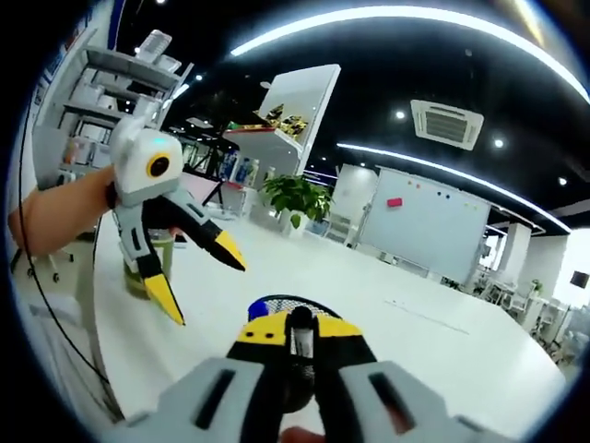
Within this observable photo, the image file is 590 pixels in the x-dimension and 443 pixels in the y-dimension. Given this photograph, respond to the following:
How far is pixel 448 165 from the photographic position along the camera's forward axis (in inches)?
130.99

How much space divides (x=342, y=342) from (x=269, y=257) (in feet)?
1.73

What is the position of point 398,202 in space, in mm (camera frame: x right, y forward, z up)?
(651, 1250, 133)

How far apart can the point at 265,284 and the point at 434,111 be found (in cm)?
250.1

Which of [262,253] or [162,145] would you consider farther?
[262,253]

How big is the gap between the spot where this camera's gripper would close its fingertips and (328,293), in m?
0.34

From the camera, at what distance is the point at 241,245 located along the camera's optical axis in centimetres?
59.6

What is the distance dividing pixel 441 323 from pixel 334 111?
155.68 inches

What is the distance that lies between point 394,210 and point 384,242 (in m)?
0.23

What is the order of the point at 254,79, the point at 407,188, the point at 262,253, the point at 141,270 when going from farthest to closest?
the point at 254,79 > the point at 407,188 > the point at 262,253 > the point at 141,270

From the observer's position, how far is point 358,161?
530.1 cm

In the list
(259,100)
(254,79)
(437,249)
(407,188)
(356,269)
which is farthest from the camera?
(259,100)

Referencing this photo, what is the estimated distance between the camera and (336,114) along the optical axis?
11.636ft

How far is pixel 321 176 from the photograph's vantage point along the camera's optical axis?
5.52 metres

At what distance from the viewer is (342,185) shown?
5.28m

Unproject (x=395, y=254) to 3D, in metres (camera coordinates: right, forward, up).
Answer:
(0.627, 1.251, -0.229)

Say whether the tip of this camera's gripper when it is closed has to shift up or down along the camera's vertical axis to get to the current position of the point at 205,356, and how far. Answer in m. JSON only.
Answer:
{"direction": "down", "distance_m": 0.094}

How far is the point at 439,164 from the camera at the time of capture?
349.5cm

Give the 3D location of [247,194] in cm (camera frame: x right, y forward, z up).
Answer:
(-31.9, 103.1, 15.0)

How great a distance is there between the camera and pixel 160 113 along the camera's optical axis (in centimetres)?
141.8

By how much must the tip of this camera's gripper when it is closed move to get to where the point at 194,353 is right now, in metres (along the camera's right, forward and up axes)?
(-0.134, 0.024, -0.091)

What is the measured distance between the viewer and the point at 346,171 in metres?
5.27

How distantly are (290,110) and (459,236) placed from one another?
1.55m

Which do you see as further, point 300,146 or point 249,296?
point 300,146

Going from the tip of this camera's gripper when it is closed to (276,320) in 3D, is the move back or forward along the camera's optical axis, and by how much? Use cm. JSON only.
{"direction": "back", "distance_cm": 3.2}

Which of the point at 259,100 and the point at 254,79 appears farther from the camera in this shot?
the point at 259,100

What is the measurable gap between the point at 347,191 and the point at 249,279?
16.628 feet
